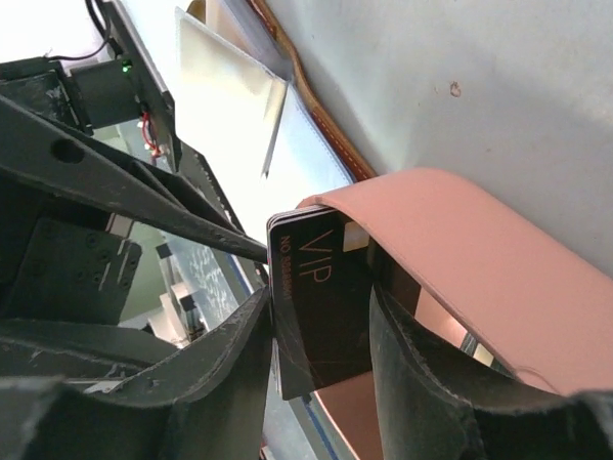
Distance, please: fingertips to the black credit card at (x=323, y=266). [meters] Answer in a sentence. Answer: The gap between the jaw tips and the black credit card at (x=323, y=266) is about 0.019 meters.
